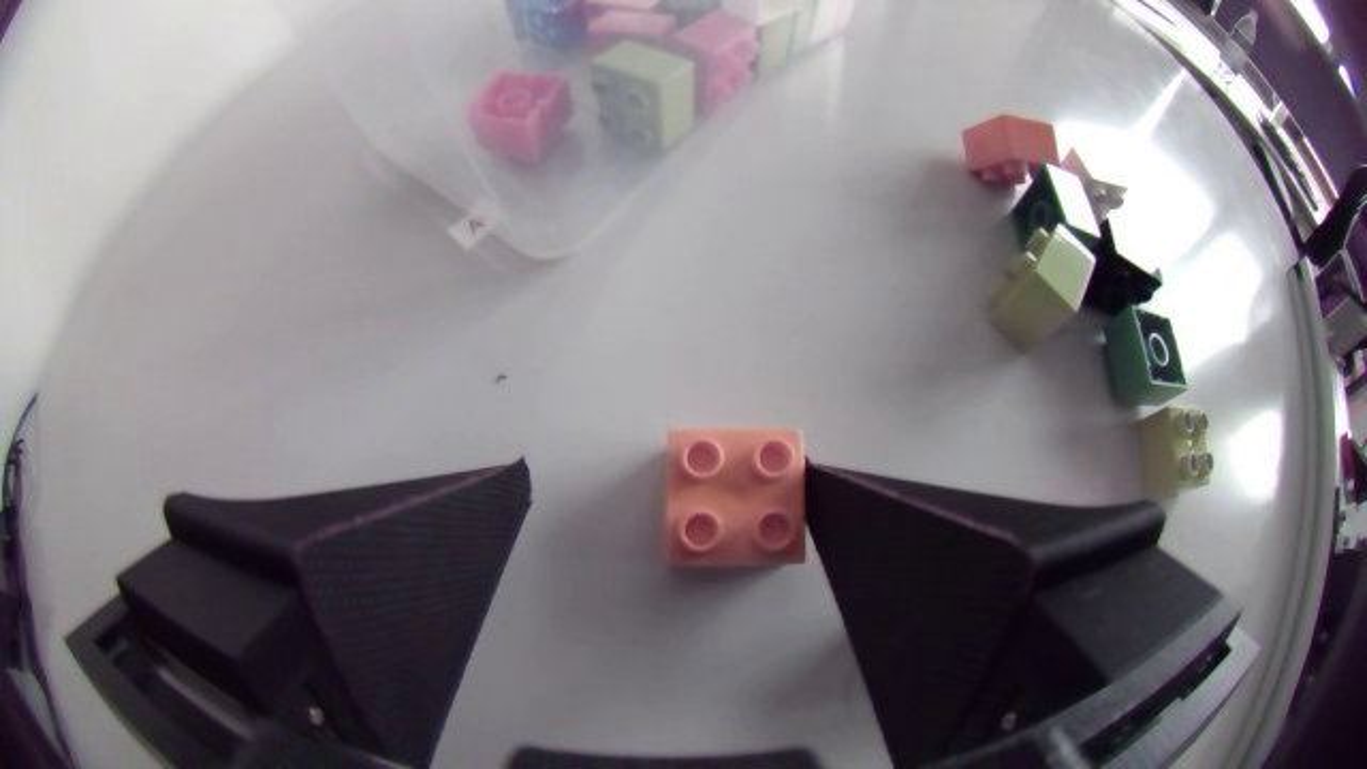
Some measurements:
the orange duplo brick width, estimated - 3.1 centimeters.
